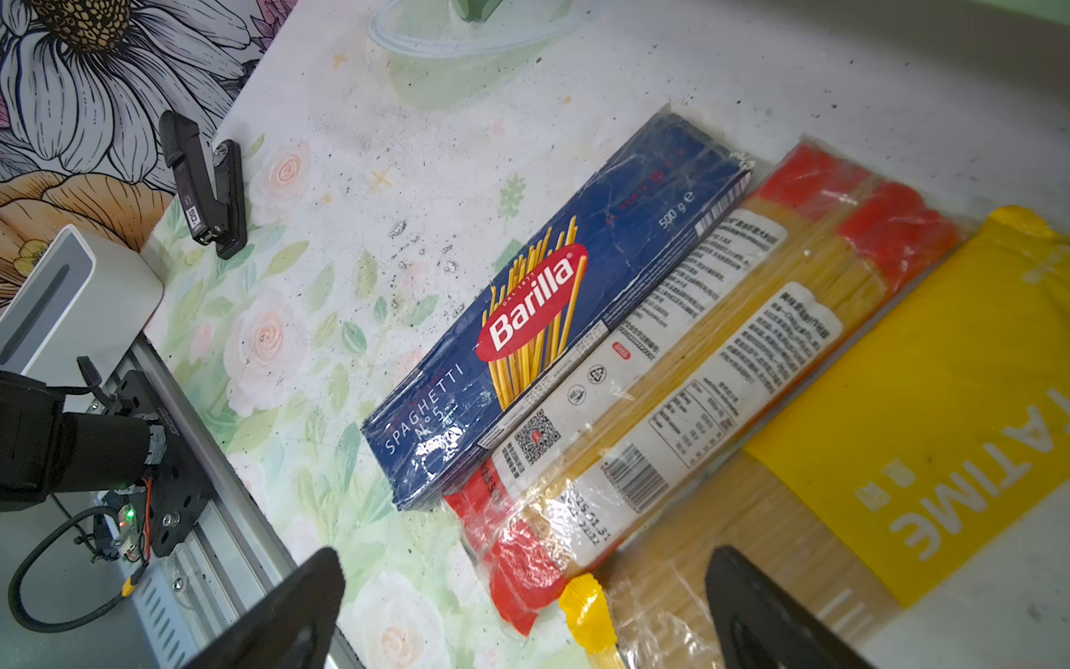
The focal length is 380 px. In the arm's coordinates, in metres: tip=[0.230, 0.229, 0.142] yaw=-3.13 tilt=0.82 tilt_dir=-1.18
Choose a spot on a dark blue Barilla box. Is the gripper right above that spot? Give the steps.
Dark blue Barilla box: pixel (556, 307)
Where the gripper would land: (597, 518)
Error right in the picture ≈ -0.016 m
Error up in the picture ≈ 0.102 m
Picture right, in the arm's axes = (cos(yaw), sin(yaw)) = (cos(-3.13), sin(-3.13)) = (-1.000, -0.012)
Picture up, in the arm's axes = (-sin(yaw), cos(yaw)) = (0.012, -1.000)
Move = error right * picture right + error up * picture up = -0.016 * (-1.000, -0.012) + 0.102 * (0.012, -1.000) = (0.017, -0.102) m
Goal = tip + move = (0.230, 0.229) + (0.017, -0.102) = (0.247, 0.127) m
Length of the move = sqrt(0.017^2 + (-0.102)^2) = 0.103 m
Lined up (within 0.02 m)? 0.103 >= 0.02, so no
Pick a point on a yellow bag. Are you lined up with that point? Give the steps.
Yellow bag: pixel (927, 406)
Where the gripper would land: (597, 518)
Error right in the picture ≈ 0.137 m
Error up in the picture ≈ 0.044 m
Picture right, in the arm's axes = (cos(yaw), sin(yaw)) = (cos(-3.13), sin(-3.13)) = (-1.000, -0.012)
Picture up, in the arm's axes = (-sin(yaw), cos(yaw)) = (0.012, -1.000)
Move = error right * picture right + error up * picture up = 0.137 * (-1.000, -0.012) + 0.044 * (0.012, -1.000) = (-0.136, -0.046) m
Goal = tip + move = (0.230, 0.229) + (-0.136, -0.046) = (0.094, 0.183) m
Length of the move = sqrt((-0.136)^2 + (-0.046)^2) = 0.144 m
Lined up (within 0.02 m)? 0.144 >= 0.02, so no
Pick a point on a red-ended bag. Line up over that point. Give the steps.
Red-ended bag: pixel (694, 347)
Where the gripper would land: (597, 518)
Error right in the picture ≈ 0.053 m
Error up in the picture ≈ 0.076 m
Picture right, in the arm's axes = (cos(yaw), sin(yaw)) = (cos(-3.13), sin(-3.13)) = (-1.000, -0.012)
Picture up, in the arm's axes = (-sin(yaw), cos(yaw)) = (0.012, -1.000)
Move = error right * picture right + error up * picture up = 0.053 * (-1.000, -0.012) + 0.076 * (0.012, -1.000) = (-0.052, -0.077) m
Goal = tip + move = (0.230, 0.229) + (-0.052, -0.077) = (0.178, 0.152) m
Length of the move = sqrt((-0.052)^2 + (-0.077)^2) = 0.093 m
Lined up before the move (within 0.02 m)? 0.093 >= 0.02, so no
